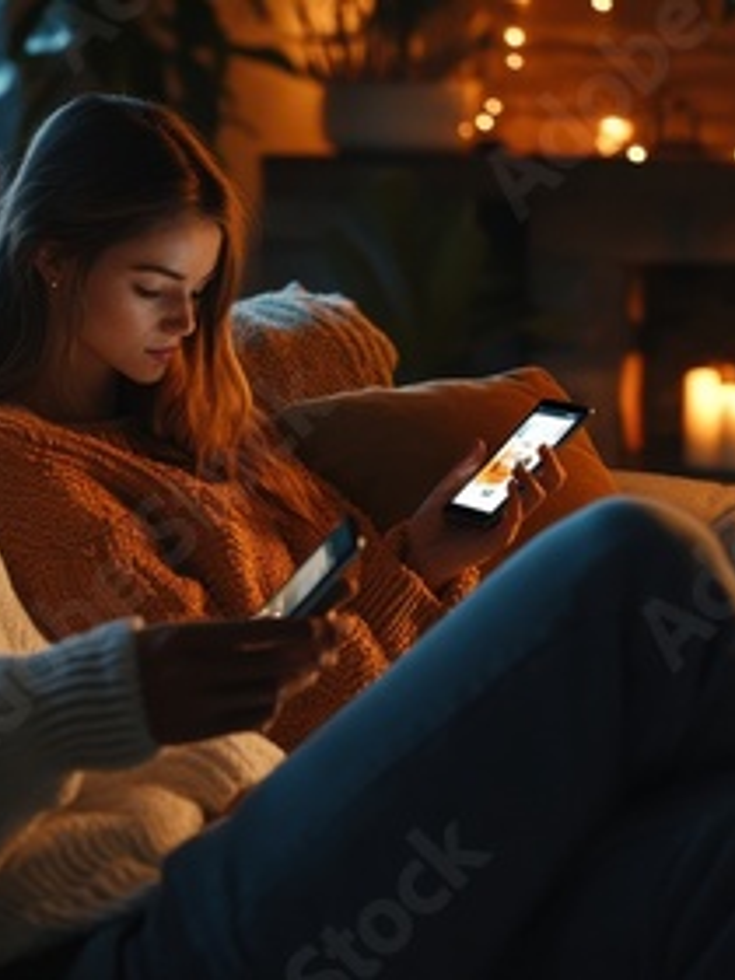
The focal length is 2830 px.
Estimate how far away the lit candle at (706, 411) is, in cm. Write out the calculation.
Endpoints: (705, 366), (703, 470)
True size ≈ 17.2 cm
Size in the image = √((705 − 703)² + (470 − 366)²) = 104 px
Depth = focal length × true size ÷ size in the image = 2830 × 17.2 ÷ 104 = 468.0 cm
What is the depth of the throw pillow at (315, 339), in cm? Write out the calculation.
Endpoints: (244, 370), (389, 337)
True size ≈ 13.7 cm
Size in the image = √((389 − 244)² + (370 − 337)²) = 149 px
Depth = focal length × true size ÷ size in the image = 2830 × 13.7 ÷ 149 = 260.2 cm
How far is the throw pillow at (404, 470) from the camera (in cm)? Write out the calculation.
Endpoints: (288, 442), (585, 399)
True size ≈ 26.3 cm
Size in the image = √((585 − 288)² + (442 − 399)²) = 300 px
Depth = focal length × true size ÷ size in the image = 2830 × 26.3 ÷ 300 = 248.1 cm
